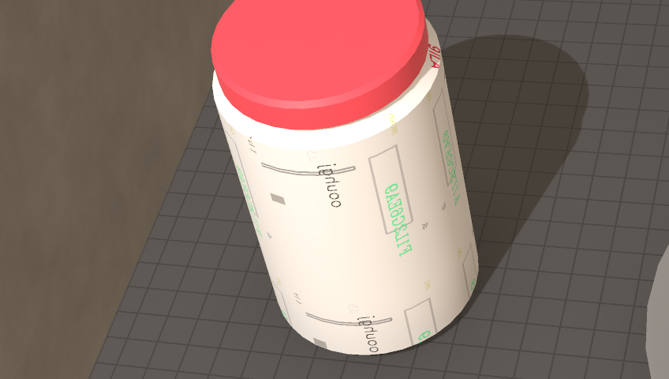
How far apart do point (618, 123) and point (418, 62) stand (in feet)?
0.62

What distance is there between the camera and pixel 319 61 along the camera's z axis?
66.3 centimetres

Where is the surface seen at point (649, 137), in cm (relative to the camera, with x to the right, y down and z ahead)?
(14.4, -2.4, 81.4)

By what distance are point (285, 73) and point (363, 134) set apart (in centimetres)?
3.7

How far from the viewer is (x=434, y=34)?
0.69 meters

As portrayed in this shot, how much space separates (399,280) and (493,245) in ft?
0.27

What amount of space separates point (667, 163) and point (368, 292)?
0.17 metres

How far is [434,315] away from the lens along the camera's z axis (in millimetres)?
743

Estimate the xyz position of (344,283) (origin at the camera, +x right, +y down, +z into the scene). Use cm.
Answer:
(0.4, 3.8, 71.6)

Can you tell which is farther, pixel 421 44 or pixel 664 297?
pixel 664 297

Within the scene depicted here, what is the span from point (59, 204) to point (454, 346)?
0.29 metres

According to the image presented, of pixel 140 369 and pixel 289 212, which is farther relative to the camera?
pixel 140 369

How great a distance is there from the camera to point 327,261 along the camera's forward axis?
0.71 metres

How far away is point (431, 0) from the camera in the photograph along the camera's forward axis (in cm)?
90.6

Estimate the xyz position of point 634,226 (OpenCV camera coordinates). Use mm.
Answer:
(131, 16, 780)

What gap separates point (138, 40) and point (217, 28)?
36.1cm

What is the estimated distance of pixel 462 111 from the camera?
847 mm

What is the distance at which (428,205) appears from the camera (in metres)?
0.70

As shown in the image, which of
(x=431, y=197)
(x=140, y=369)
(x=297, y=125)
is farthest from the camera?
(x=140, y=369)

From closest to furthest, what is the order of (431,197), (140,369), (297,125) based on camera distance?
(297,125)
(431,197)
(140,369)

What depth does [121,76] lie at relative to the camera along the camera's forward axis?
1022mm

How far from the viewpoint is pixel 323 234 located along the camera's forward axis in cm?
69.6

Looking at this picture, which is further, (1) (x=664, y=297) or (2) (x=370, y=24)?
(1) (x=664, y=297)
